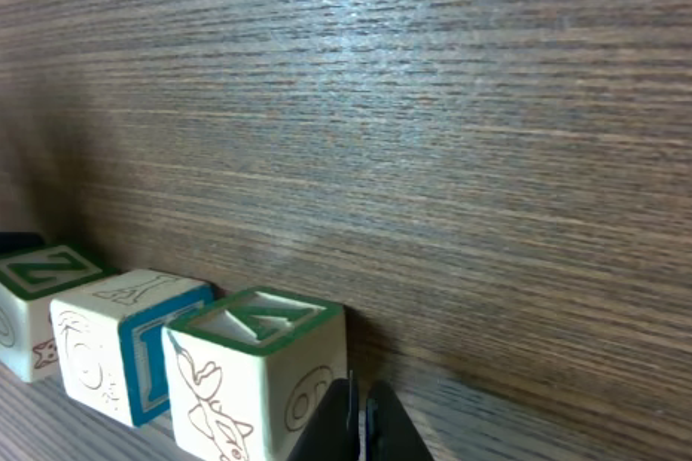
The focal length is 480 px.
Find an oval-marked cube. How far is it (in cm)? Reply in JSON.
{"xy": [109, 316], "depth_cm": 11.5}
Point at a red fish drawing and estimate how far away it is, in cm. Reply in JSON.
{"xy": [225, 432], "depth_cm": 9.8}
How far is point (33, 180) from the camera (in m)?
0.178
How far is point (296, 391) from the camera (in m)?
0.098
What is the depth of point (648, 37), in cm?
7.4
